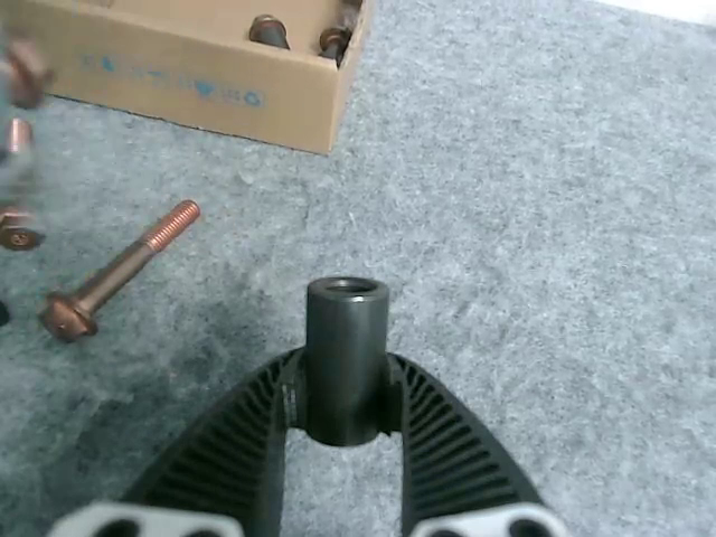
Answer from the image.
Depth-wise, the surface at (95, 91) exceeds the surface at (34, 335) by 61 millimetres.
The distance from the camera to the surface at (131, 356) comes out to 182 millimetres.
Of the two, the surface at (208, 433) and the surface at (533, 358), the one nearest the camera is the surface at (208, 433).
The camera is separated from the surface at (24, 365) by 175 millimetres.
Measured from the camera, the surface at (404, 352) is 197 millimetres away.
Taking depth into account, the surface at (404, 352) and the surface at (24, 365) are 135 millimetres apart.
